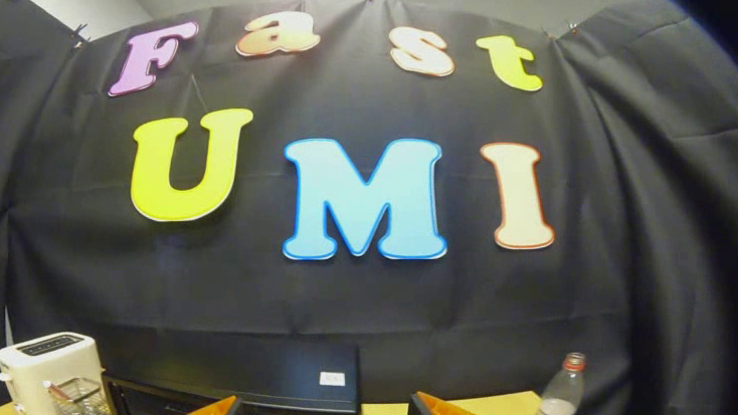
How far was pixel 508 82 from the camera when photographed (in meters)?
0.786

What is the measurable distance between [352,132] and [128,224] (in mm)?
560

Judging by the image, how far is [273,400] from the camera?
0.249 meters

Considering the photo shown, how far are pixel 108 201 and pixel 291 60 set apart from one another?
601mm

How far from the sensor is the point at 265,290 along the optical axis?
58.5 centimetres

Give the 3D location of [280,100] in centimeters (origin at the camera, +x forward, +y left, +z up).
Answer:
(69.7, 19.3, 28.9)

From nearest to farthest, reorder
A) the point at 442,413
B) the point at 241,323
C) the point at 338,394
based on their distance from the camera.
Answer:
the point at 442,413
the point at 338,394
the point at 241,323

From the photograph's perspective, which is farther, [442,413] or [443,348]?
[443,348]

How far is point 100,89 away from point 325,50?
66.8cm

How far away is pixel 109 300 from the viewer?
53.9 centimetres

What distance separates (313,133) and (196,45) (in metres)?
0.527

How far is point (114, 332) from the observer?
20.48 inches

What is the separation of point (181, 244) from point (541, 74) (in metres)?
1.109

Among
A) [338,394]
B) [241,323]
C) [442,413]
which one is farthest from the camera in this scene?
[241,323]

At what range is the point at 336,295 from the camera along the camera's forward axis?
23.33 inches

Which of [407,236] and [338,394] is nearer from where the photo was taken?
[338,394]

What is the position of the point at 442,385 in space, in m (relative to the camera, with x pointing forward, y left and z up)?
(0.552, -0.166, -0.397)

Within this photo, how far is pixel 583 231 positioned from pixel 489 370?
44.1 cm

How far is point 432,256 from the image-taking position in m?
0.626

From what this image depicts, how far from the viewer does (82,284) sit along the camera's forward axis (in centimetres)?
53.6

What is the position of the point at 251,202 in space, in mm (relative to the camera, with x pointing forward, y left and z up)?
(630, 236, 17)

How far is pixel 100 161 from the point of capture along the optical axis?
61.9 centimetres
